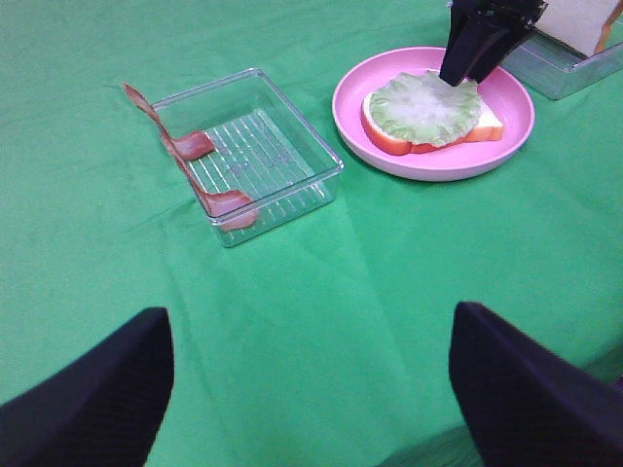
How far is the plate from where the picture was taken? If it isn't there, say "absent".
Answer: I'd estimate 50.3 cm.
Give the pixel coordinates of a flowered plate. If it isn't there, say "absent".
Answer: absent
